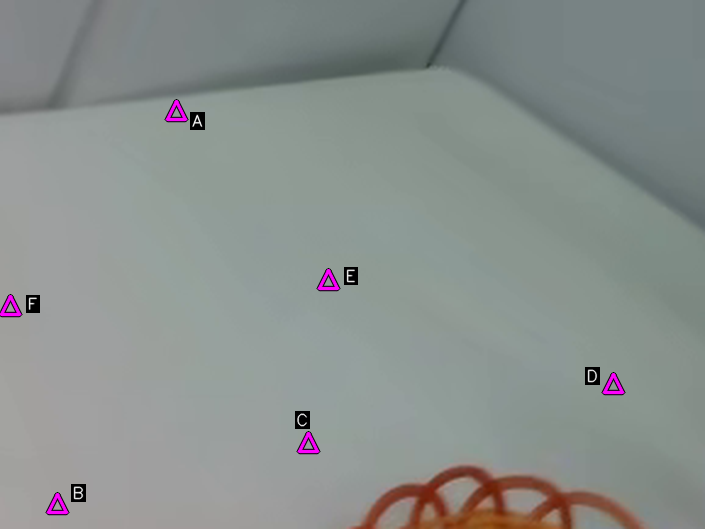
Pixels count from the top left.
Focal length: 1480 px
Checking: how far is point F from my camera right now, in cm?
Estimated at 50.9 cm.
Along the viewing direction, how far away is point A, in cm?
The camera is 71.2 cm from point A.
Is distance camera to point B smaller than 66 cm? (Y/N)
Y
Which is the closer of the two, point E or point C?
Point C is the nearer one.
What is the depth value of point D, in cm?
That's 67.2 cm.
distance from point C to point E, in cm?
12.6 cm or so.
